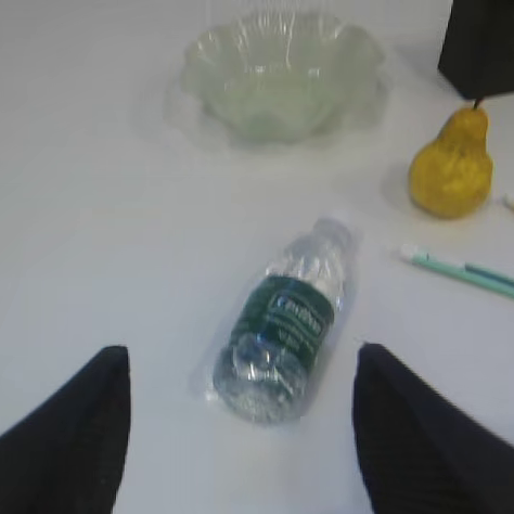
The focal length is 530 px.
Operator: Would a small rightward step of the gripper, as seen by the wrist camera, shrink its side-to-side gap to the pear?
Robot: Yes
Operator: If this photo were flipped horizontally, which side would the pear be on, right or left?
Robot: Left
